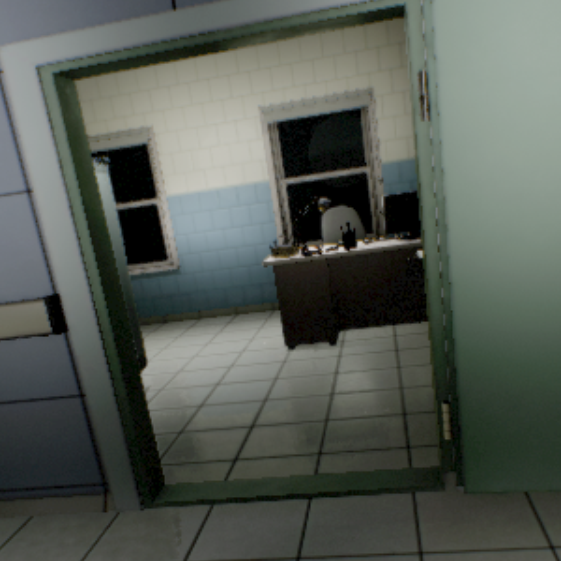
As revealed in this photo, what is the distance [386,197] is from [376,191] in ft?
6.59

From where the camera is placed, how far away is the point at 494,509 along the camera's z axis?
8.16 feet

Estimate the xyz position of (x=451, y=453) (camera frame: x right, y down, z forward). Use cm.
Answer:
(80, 81, 268)

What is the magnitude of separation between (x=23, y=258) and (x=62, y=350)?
46 centimetres

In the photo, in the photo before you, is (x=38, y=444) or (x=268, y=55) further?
(x=268, y=55)

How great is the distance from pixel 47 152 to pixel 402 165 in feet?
17.4

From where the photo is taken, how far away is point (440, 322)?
2599 mm

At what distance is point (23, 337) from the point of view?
2868 millimetres

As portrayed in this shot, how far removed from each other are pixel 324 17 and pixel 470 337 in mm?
1389

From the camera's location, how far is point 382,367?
4754mm

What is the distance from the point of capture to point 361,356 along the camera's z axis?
5.16 meters

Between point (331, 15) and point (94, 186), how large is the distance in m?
1.28

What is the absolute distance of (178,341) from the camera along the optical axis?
6848 mm

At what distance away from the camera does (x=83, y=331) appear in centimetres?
284

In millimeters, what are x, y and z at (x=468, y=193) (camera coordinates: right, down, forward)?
(738, -321, 2405)

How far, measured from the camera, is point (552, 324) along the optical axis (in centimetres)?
240

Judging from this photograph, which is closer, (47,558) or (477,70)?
(477,70)

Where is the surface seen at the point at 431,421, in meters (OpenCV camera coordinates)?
(0.92, 0.87, 3.54)

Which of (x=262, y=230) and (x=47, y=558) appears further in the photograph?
(x=262, y=230)

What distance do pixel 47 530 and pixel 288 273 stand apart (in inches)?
127

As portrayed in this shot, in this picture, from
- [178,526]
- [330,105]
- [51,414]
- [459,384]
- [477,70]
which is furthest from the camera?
[330,105]

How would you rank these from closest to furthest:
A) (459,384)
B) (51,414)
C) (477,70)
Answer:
1. (477,70)
2. (459,384)
3. (51,414)

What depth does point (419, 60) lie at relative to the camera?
8.08 feet
